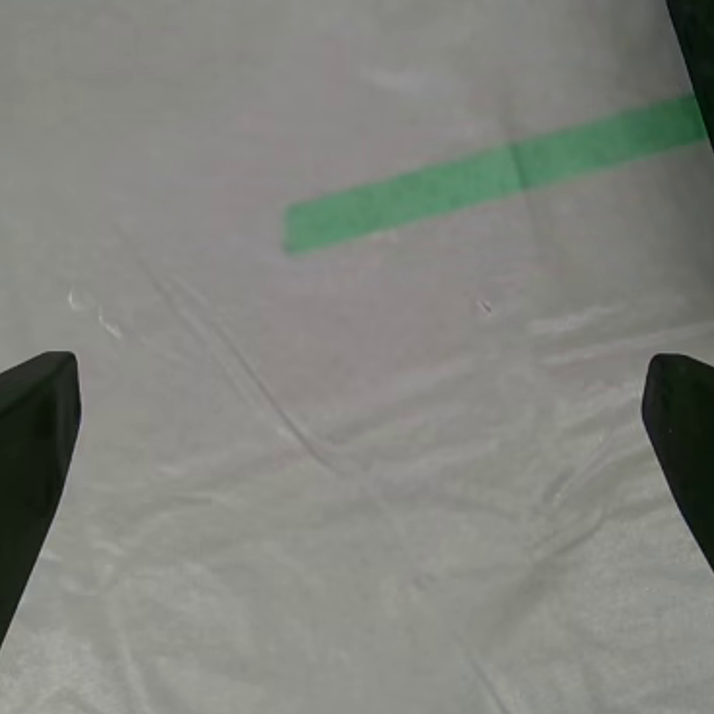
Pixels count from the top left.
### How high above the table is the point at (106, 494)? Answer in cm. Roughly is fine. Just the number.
0

